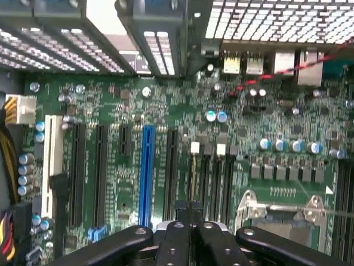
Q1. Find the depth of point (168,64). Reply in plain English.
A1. 6.3 in from the camera.

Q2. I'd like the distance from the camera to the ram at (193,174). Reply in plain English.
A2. I'd say 7.8 in.

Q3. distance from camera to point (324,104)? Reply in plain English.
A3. It's roughly 7.8 in from the lens.

